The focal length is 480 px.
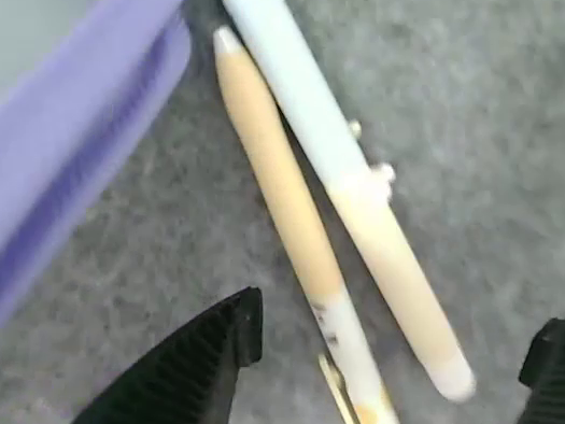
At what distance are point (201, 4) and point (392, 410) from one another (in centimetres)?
12.0

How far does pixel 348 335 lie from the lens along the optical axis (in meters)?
0.128

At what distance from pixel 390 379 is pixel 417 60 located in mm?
90

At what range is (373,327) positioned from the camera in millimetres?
138

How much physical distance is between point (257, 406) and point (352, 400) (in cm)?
2.8

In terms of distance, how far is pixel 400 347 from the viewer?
0.460 ft

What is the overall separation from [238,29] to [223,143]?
2.7 cm

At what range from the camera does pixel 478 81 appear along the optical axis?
0.410ft

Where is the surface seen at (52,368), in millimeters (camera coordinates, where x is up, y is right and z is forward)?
(-43, -63, 135)

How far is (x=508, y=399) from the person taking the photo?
14.8cm

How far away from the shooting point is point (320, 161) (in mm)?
118

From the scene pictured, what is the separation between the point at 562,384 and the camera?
9.1cm

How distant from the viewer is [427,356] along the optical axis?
132 millimetres

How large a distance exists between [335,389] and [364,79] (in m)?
0.087

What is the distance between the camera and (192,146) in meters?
0.124

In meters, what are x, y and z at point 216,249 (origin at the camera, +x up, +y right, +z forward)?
(-0.010, -0.018, 0.130)

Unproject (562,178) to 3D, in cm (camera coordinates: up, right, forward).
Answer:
(0.9, 7.8, 13.2)

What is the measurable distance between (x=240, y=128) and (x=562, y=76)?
8.5cm
